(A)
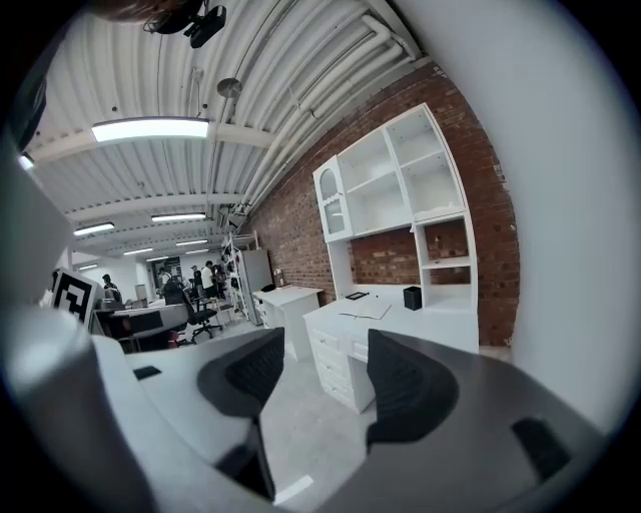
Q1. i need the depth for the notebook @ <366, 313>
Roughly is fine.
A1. The distance from the camera to the notebook @ <366, 313> is 93 centimetres.

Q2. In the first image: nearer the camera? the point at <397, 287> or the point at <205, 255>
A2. Comparing the point at <397, 287> with the point at <205, 255>, the nearer to the camera is the point at <397, 287>.

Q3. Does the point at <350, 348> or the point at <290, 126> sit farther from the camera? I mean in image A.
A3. Comparing the point at <290, 126> and the point at <350, 348>, the more distant object is the point at <290, 126>.

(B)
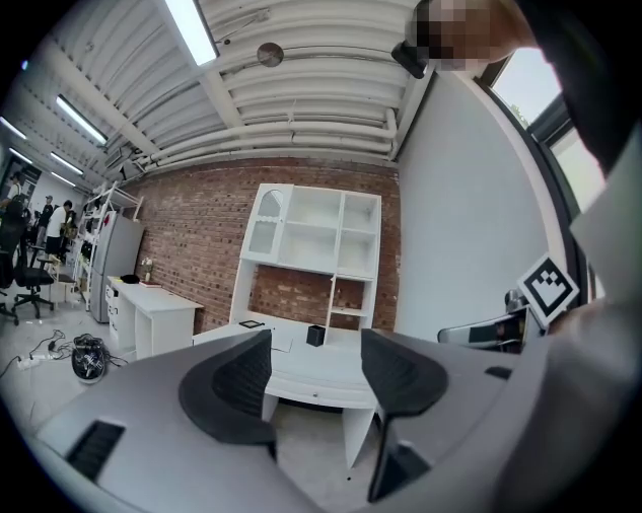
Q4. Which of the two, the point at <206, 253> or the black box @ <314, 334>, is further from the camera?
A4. Between the point at <206, 253> and the black box @ <314, 334>, the greater distance from the camera belongs to the point at <206, 253>.

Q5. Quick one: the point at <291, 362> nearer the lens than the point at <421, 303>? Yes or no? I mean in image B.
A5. yes

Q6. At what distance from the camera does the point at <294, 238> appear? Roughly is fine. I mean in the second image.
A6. The camera is separated from the point at <294, 238> by 135 centimetres.

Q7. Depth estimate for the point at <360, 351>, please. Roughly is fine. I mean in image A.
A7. The picture puts the point at <360, 351> at a depth of 71 centimetres.

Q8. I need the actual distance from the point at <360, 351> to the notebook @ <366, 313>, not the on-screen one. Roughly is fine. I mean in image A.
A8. A string stretched from the point at <360, 351> to the notebook @ <366, 313> would measure 27 centimetres.

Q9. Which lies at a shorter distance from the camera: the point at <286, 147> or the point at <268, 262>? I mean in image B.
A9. From the camera's viewpoint, the closer of the point at <286, 147> and the point at <268, 262> is the point at <268, 262>.

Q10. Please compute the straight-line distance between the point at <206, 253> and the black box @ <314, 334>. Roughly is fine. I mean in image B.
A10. As the crow flies, the point at <206, 253> to the black box @ <314, 334> is 141 centimetres.

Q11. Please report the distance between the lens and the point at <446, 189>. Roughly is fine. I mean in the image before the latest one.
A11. The point at <446, 189> lies at roughly 76 centimetres from the camera.

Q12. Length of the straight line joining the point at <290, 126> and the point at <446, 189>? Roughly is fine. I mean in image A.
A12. As the crow flies, the point at <290, 126> to the point at <446, 189> is 152 centimetres.

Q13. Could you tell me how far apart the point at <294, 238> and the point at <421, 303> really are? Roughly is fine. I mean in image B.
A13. Measured point to point, the point at <294, 238> and the point at <421, 303> are 113 centimetres apart.

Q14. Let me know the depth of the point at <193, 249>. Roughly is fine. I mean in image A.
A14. The camera sees the point at <193, 249> at a depth of 400 centimetres.

